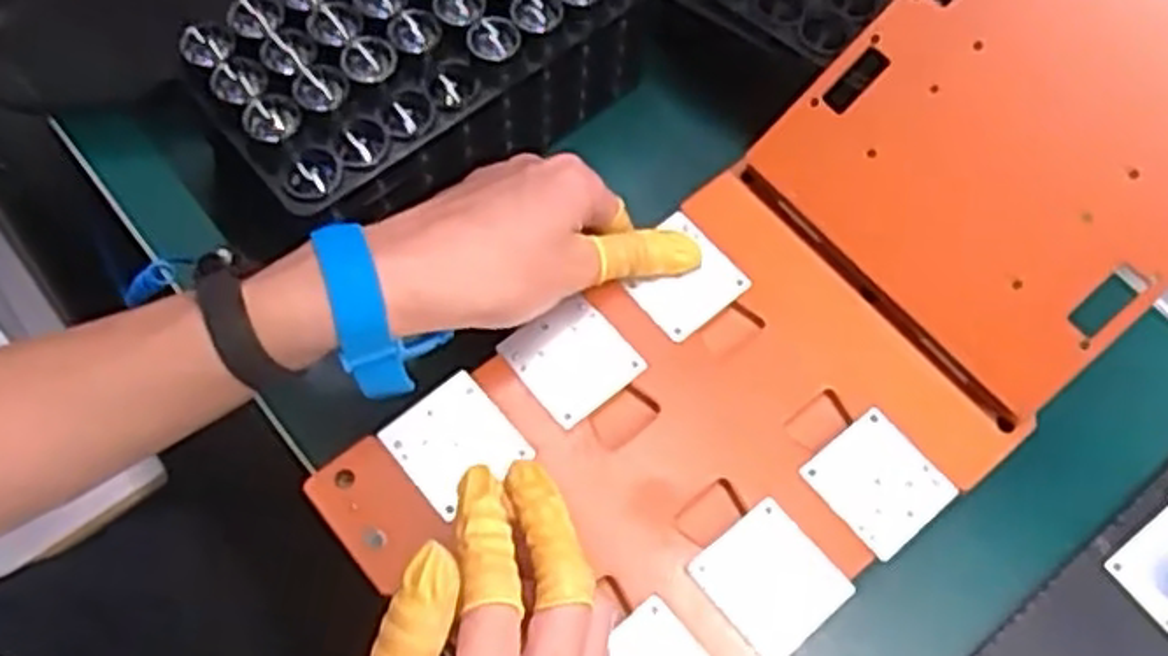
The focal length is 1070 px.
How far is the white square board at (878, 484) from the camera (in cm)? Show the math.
Edges: (835, 437), (923, 529)
Physical size ≈ 5.0 cm
Apparent size = √((923 − 835)² + (529 − 437)²) = 127 px
Depth = focal length × physical size / apparent size = 1070 × 5.0 / 127 = 42.1 cm
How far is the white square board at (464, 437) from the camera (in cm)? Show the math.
Edges: (410, 480), (499, 410)
Physical size ≈ 4.6 cm
Apparent size = √((499 − 410)² + (480 − 410)²) = 113 px
Depth = focal length × physical size / apparent size = 1070 × 4.6 / 113 = 43.6 cm
